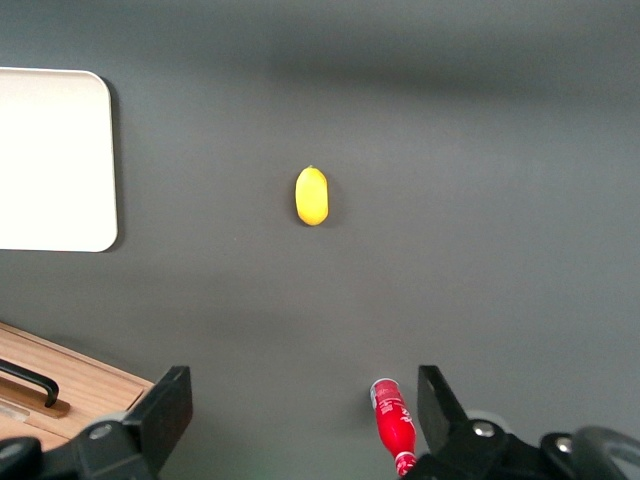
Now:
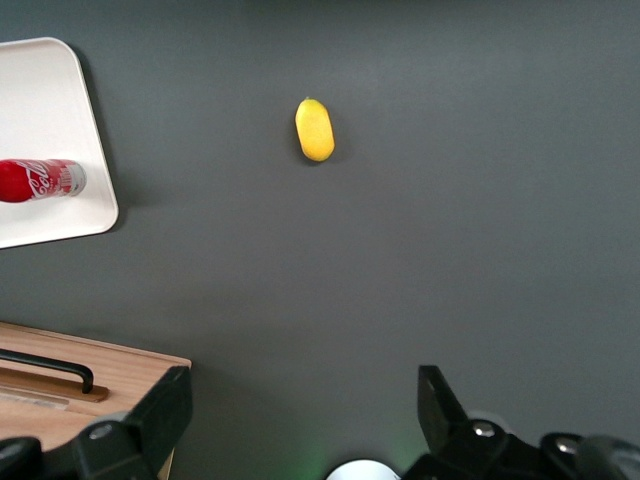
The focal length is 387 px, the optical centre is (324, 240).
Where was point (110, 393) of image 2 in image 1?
[71, 410]
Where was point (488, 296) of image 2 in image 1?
[451, 377]
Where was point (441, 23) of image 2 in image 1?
[447, 119]
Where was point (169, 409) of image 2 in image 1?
on the gripper
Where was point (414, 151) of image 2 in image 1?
[403, 230]
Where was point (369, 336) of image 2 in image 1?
[330, 394]
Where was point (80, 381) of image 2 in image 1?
[45, 393]
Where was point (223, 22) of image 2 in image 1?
[247, 83]
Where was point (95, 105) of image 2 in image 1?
[115, 136]
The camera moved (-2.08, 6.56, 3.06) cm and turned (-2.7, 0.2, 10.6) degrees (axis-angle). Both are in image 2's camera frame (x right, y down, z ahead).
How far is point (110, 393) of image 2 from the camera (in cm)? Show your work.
Match in image 1: (71, 410)
Lens distortion: small
With the camera's turn undone = (71, 410) rotated by (2.7, -0.2, -10.6) degrees = (108, 432)
Parallax in y = 432 - 393 = 39 px
Pixels from centre = 432 - 240 = 192 px
Depth = (focal length * move down - pixels from centre * move ahead) / parallax = (387 * 6.56 - 192 * 3.06) / 39 = (2538.72 - 587.52) / 39 = 1951.2 / 39 = 50.0 cm
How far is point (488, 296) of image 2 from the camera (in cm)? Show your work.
Match in image 1: (451, 377)
Lens distortion: small
With the camera's turn undone = (451, 377) rotated by (2.7, -0.2, -10.6) degrees = (469, 332)
Parallax in y = 332 - 296 = 36 px
Pixels from centre = 332 - 240 = 92 px
Depth = (focal length * move down - pixels from centre * move ahead) / parallax = (387 * 6.56 - 92 * 3.06) / 36 = (2538.72 - 281.52) / 36 = 2257.2 / 36 = 62.7 cm
